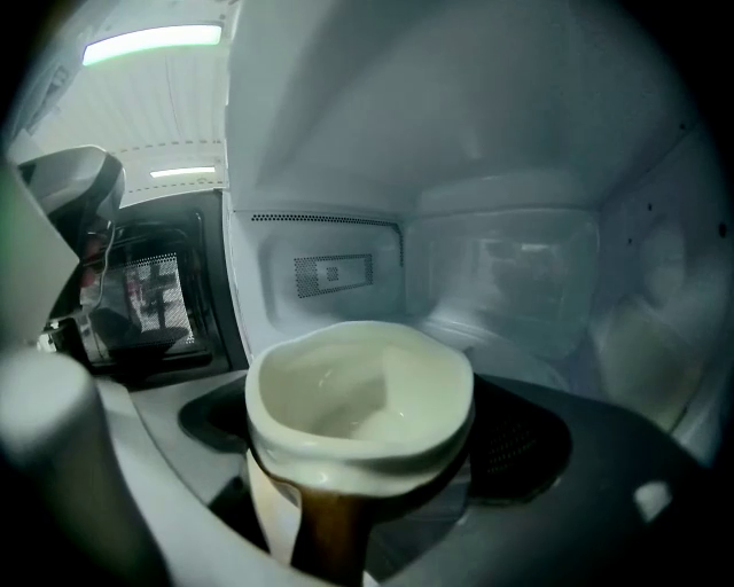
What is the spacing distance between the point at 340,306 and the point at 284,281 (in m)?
0.096

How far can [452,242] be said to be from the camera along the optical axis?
24.1 cm

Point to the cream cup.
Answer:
(361, 397)

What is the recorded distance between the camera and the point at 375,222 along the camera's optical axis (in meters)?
0.261

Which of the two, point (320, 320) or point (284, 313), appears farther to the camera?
point (320, 320)

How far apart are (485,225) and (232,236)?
30.2 cm

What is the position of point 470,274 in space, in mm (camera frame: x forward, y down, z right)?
(232, -23, 159)

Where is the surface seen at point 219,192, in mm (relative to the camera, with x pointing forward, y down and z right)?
(137, -103, -150)

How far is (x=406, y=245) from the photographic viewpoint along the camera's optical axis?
0.303m

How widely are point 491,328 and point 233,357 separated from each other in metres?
0.347

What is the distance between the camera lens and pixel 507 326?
19.9cm

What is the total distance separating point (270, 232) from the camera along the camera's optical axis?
17.3cm

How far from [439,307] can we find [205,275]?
333mm

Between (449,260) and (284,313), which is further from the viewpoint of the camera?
(449,260)

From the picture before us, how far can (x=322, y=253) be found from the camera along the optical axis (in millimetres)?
234

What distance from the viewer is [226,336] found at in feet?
0.542

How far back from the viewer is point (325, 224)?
0.706 ft

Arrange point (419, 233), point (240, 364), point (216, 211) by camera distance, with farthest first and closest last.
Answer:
point (419, 233) > point (240, 364) > point (216, 211)
